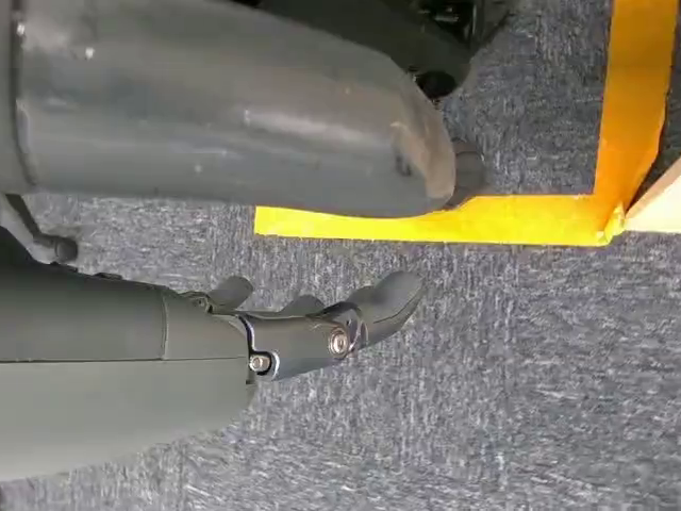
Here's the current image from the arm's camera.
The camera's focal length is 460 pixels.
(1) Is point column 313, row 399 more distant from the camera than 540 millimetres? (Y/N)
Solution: Y.
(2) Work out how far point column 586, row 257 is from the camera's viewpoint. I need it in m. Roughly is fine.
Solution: Roughly 0.56 metres.
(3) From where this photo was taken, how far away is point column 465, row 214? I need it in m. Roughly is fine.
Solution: Roughly 0.62 metres.
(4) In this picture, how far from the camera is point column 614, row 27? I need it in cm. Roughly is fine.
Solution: Roughly 57 centimetres.
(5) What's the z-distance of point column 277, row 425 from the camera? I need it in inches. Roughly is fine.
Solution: Roughly 27 inches.
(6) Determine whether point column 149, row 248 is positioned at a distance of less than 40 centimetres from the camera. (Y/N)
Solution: N.
